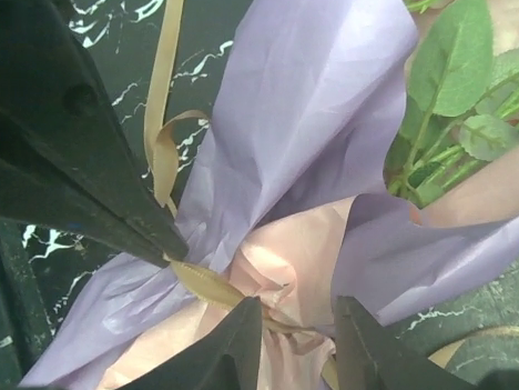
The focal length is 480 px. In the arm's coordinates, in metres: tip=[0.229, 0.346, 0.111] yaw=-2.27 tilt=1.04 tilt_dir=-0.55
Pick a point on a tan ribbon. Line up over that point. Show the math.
Tan ribbon: pixel (206, 283)
Where the gripper would land: (313, 306)
Error right in the picture: about -0.037 m
Error up in the picture: about 0.008 m
Picture right, in the arm's axes = (cos(yaw), sin(yaw)) = (cos(-2.27), sin(-2.27)) = (-0.644, -0.765)
Picture up, in the arm's axes = (-sin(yaw), cos(yaw)) = (0.765, -0.644)
Move = error right * picture right + error up * picture up = -0.037 * (-0.644, -0.765) + 0.008 * (0.765, -0.644) = (0.030, 0.023) m
Goal = tip + move = (0.229, 0.346) + (0.030, 0.023) = (0.259, 0.369) m
Length of the move = sqrt(0.030^2 + 0.023^2) = 0.038 m
Lined up to begin with (within 0.02 m)? 0.038 >= 0.02, so no
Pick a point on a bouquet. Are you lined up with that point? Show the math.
Bouquet: pixel (363, 191)
Where the gripper would land: (313, 306)
Error right in the picture: about 0.018 m
Error up in the picture: about 0.040 m
Picture right, in the arm's axes = (cos(yaw), sin(yaw)) = (cos(-2.27), sin(-2.27)) = (-0.644, -0.765)
Picture up, in the arm's axes = (-sin(yaw), cos(yaw)) = (0.765, -0.644)
Move = error right * picture right + error up * picture up = 0.018 * (-0.644, -0.765) + 0.040 * (0.765, -0.644) = (0.019, -0.040) m
Goal = tip + move = (0.229, 0.346) + (0.019, -0.040) = (0.248, 0.306) m
Length of the move = sqrt(0.019^2 + (-0.040)^2) = 0.044 m
Lined up (within 0.02 m)? 0.044 >= 0.02, so no
